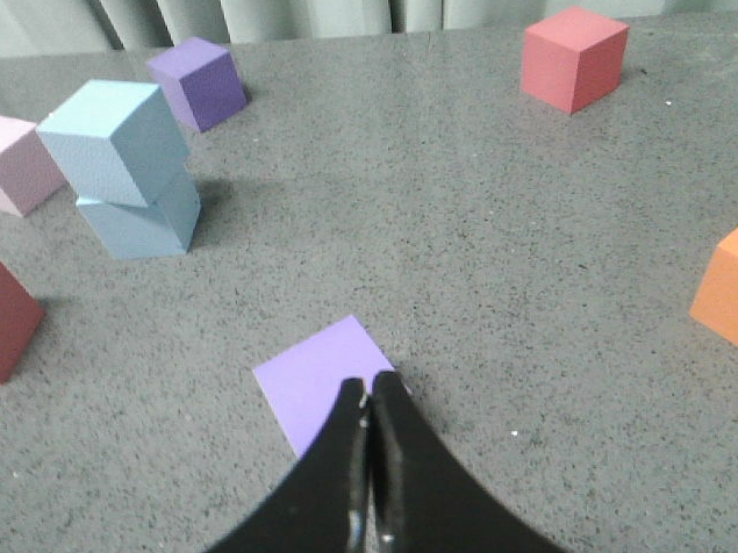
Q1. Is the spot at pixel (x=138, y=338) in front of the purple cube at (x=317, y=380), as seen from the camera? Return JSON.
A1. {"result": false}

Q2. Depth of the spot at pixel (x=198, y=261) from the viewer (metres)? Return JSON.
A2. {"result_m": 0.440}

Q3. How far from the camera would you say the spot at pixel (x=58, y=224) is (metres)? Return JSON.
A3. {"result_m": 0.491}

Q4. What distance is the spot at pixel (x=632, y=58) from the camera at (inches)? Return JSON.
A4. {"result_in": 21.7}

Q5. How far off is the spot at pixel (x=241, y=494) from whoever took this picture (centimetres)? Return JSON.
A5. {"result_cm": 31.7}

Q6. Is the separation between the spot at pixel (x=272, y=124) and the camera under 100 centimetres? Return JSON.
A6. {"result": true}

